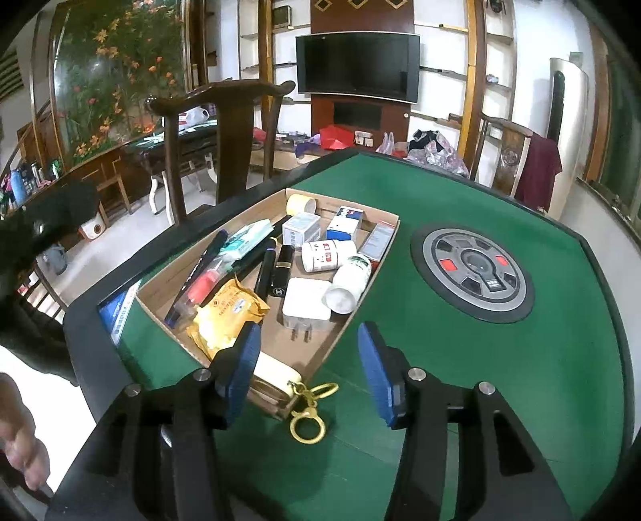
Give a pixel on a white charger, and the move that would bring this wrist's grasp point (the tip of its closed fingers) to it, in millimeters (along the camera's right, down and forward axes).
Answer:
(307,299), offset (-2, -3, 107)

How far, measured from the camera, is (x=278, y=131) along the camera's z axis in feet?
8.61

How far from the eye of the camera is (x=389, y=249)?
0.31 meters

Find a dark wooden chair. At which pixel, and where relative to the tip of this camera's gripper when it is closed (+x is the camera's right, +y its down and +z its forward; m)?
[224, 140], offset (-0.189, -0.315, 0.360)

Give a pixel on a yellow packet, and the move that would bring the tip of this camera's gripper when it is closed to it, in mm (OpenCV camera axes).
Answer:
[228,313], offset (-71, 6, 80)

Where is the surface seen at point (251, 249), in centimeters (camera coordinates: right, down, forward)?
(-7.0, -1.8, 30.4)

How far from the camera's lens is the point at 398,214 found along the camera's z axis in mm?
426

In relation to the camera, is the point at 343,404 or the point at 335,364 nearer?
the point at 343,404

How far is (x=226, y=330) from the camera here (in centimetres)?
20.1

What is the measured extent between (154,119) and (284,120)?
5.091 ft

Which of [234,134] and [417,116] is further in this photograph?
[417,116]

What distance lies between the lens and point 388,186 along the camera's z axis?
0.52 metres

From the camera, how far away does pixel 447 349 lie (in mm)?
217

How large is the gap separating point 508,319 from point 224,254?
14.55 inches

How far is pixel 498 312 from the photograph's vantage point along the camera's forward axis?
245mm

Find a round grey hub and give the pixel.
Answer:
(473, 273)

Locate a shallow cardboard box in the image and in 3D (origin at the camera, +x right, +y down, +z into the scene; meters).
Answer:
(320, 346), at (0.012, 0.077, 0.225)

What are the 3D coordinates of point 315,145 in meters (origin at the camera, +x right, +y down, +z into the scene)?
(0.065, -1.142, 2.201)

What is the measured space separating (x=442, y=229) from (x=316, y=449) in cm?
39.0

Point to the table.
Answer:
[541, 381]

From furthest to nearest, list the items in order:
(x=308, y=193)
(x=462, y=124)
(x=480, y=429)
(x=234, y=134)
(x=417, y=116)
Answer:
(x=417, y=116) > (x=462, y=124) > (x=234, y=134) > (x=308, y=193) > (x=480, y=429)

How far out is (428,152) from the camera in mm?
1565

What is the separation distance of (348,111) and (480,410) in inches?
99.95
